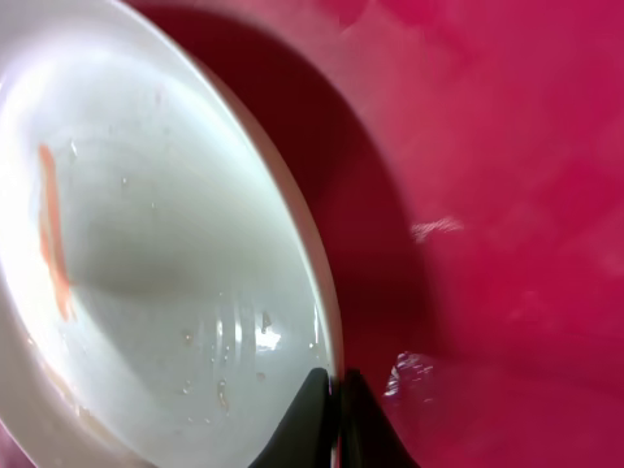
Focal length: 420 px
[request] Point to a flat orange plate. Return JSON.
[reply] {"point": null}
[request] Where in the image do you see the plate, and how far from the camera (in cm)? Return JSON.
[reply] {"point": [146, 234], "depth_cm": 12.9}
